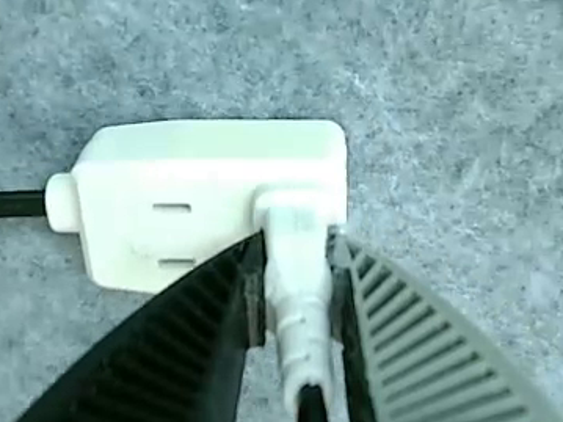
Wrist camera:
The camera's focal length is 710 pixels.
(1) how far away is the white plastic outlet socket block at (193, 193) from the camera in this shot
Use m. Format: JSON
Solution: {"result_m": 0.130}
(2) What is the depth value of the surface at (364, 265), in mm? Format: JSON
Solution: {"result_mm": 121}
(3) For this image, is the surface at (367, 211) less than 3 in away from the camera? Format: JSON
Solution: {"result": false}
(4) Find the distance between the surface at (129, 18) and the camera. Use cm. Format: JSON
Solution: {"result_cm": 12.9}
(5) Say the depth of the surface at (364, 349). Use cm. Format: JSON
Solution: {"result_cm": 10.0}
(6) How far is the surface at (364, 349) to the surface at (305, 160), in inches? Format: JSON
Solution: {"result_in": 1.5}
